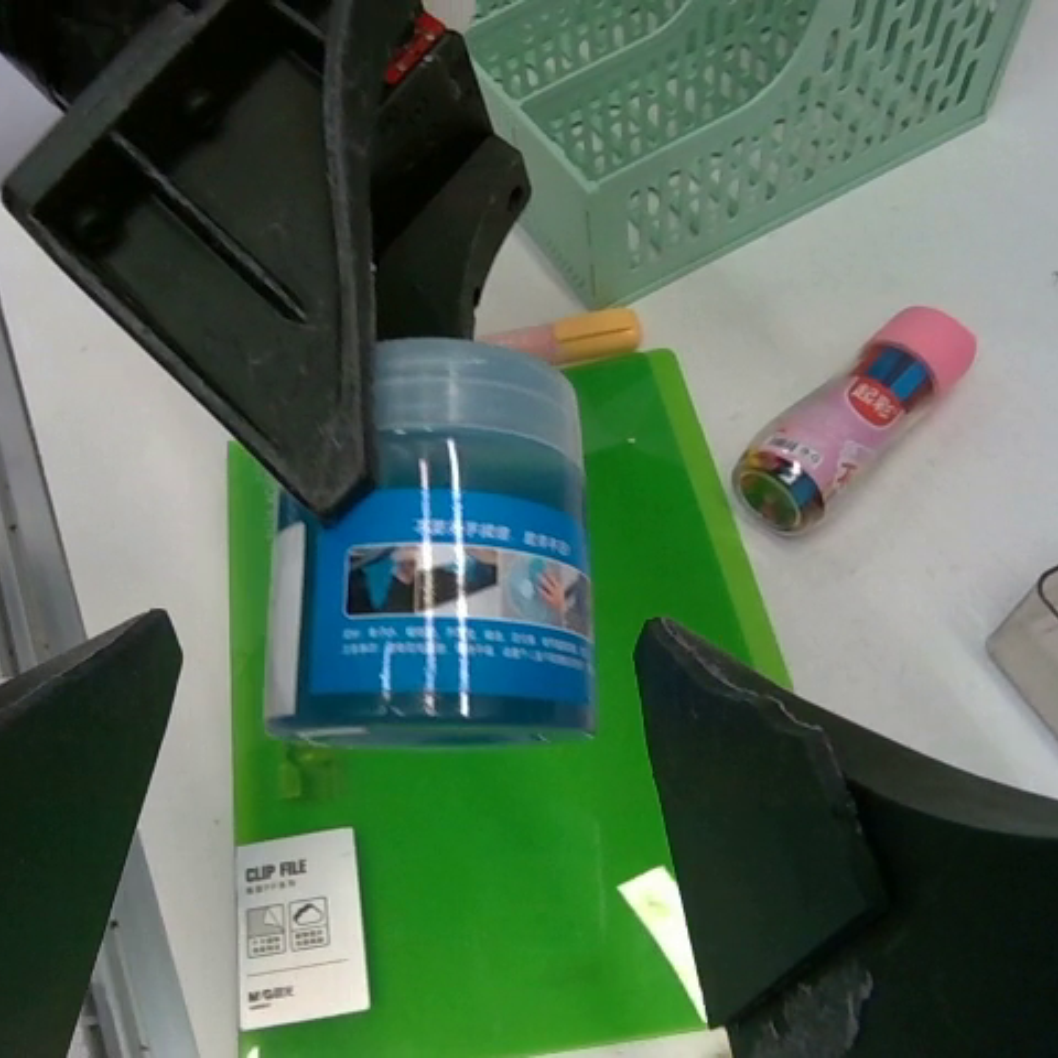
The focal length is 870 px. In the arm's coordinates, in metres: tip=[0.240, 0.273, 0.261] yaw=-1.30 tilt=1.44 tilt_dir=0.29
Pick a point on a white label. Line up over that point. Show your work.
White label: pixel (298, 959)
Spot straight below the gripper: (405, 638)
Offset right in the picture ≈ -0.098 m
Offset up in the picture ≈ -0.026 m
Picture right, in the arm's axes = (cos(yaw), sin(yaw)) = (cos(-1.30), sin(-1.30)) = (0.267, -0.964)
Picture up, in the arm's axes = (-sin(yaw), cos(yaw)) = (0.964, 0.267)
Move = offset right × picture right + offset up × picture up = -0.098 × (0.267, -0.964) + (-0.026) × (0.964, 0.267) = (-0.051, 0.088) m
Target = tip + move = (0.240, 0.273) + (-0.051, 0.088) = (0.189, 0.361) m
Distance to move = √((-0.051)² + 0.088²) = 0.102 m
Lined up to begin with (within 0.02 m)? 0.102 ≥ 0.02, so no
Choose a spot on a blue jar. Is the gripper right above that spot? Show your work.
Blue jar: pixel (452, 583)
Spot straight below the gripper: (405, 638)
Offset right in the picture ≈ 0.010 m
Offset up in the picture ≈ 0.007 m
Picture right, in the arm's axes = (cos(yaw), sin(yaw)) = (cos(-1.30), sin(-1.30)) = (0.267, -0.964)
Picture up, in the arm's axes = (-sin(yaw), cos(yaw)) = (0.964, 0.267)
Move = offset right × picture right + offset up × picture up = 0.010 × (0.267, -0.964) + 0.007 × (0.964, 0.267) = (0.009, -0.008) m
Target = tip + move = (0.240, 0.273) + (0.009, -0.008) = (0.249, 0.265) m
Distance to move = √(0.009² + (-0.008)²) = 0.012 m
Lined up (within 0.02 m)? 0.012 < 0.02, so yes
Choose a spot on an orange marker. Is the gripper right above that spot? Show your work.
Orange marker: pixel (563, 336)
Spot straight below the gripper: (405, 638)
Offset right in the picture ≈ 0.029 m
Offset up in the picture ≈ 0.273 m
Picture right, in the arm's axes = (cos(yaw), sin(yaw)) = (cos(-1.30), sin(-1.30)) = (0.267, -0.964)
Picture up, in the arm's axes = (-sin(yaw), cos(yaw)) = (0.964, 0.267)
Move = offset right × picture right + offset up × picture up = 0.029 × (0.267, -0.964) + 0.273 × (0.964, 0.267) = (0.271, 0.045) m
Target = tip + move = (0.240, 0.273) + (0.271, 0.045) = (0.511, 0.318) m
Distance to move = √(0.271² + 0.045²) = 0.275 m
Lined up (within 0.02 m)? 0.275 ≥ 0.02, so no
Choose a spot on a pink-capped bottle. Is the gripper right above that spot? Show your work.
Pink-capped bottle: pixel (849, 422)
Spot straight below the gripper: (405, 638)
Offset right in the picture ≈ 0.149 m
Offset up in the picture ≈ 0.178 m
Picture right, in the arm's axes = (cos(yaw), sin(yaw)) = (cos(-1.30), sin(-1.30)) = (0.267, -0.964)
Picture up, in the arm's axes = (-sin(yaw), cos(yaw)) = (0.964, 0.267)
Move = offset right × picture right + offset up × picture up = 0.149 × (0.267, -0.964) + 0.178 × (0.964, 0.267) = (0.211, -0.096) m
Target = tip + move = (0.240, 0.273) + (0.211, -0.096) = (0.451, 0.177) m
Distance to move = √(0.211² + (-0.096)²) = 0.232 m
Lined up (within 0.02 m)? 0.232 ≥ 0.02, so no
